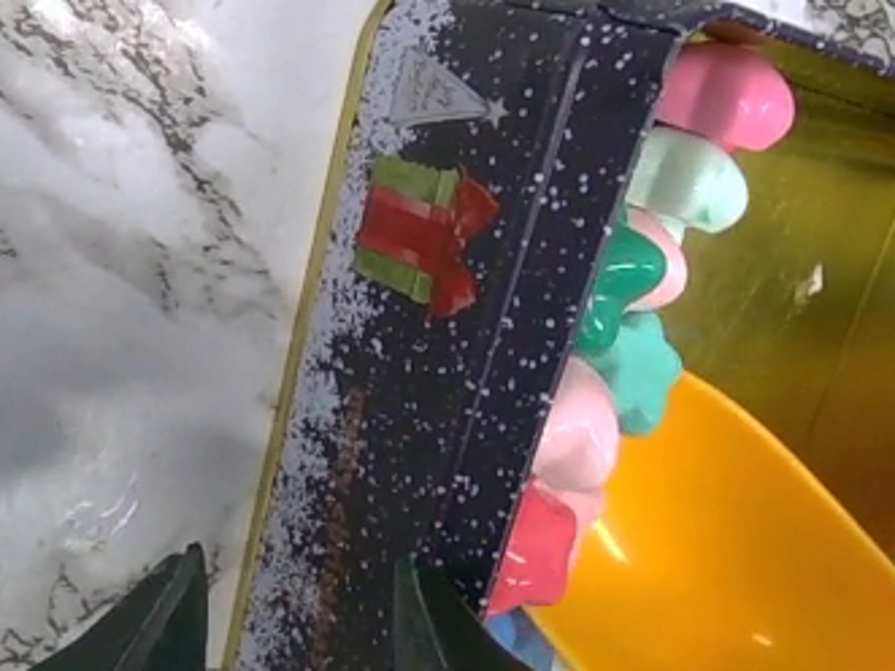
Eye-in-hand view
How big is the sideways gap from the hand to the yellow scoop, and which way in centimeters? Answer in a sentence. -> Laterally, the yellow scoop lies away from the gripper tips by 8.6 cm right.
Please estimate how far the yellow scoop lies ahead of the gripper tips along its pointing axis. Report lengths in centimeters. Answer in a sentence. -> Ignoring sideways offset, the yellow scoop is ahead of the fingertips along the gripper's pointing direction by 3.2 cm.
